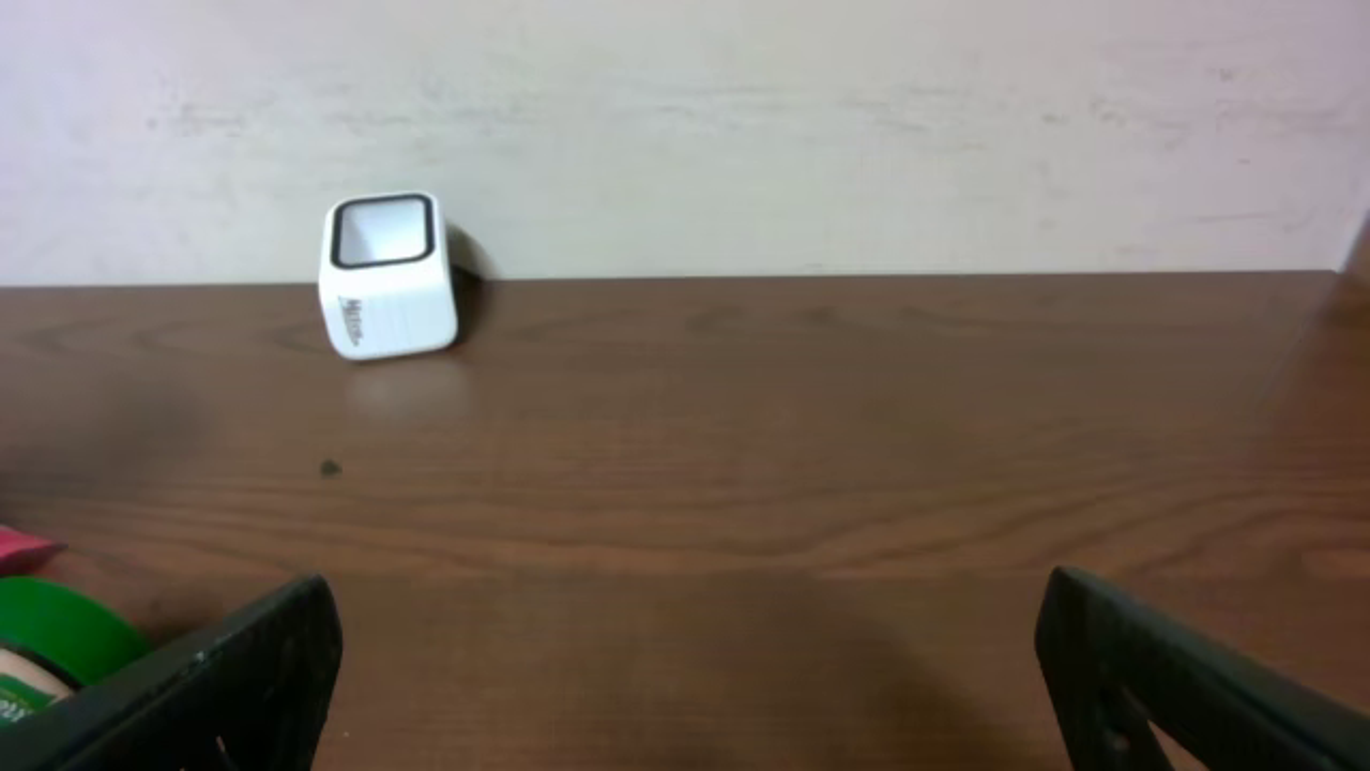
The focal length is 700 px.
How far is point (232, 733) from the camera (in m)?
0.072
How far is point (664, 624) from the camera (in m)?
0.296
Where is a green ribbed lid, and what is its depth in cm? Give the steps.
Pixel: (58, 624)
Endpoints: (51, 661), (84, 596)
Apparent size = sqrt((84 - 51)^2 + (661 - 596)^2) = 73 px
True size ≈ 2.3 cm
Distance = focal length * true size / apparent size = 700 * 2.3 / 73 = 22.1 cm
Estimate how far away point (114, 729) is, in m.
0.061
